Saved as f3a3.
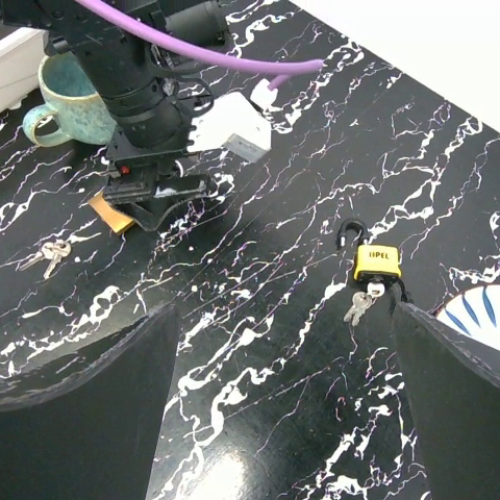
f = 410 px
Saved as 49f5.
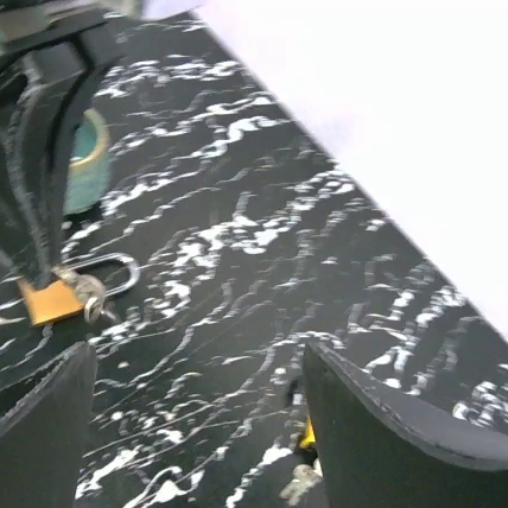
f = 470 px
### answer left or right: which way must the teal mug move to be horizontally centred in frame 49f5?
Right.

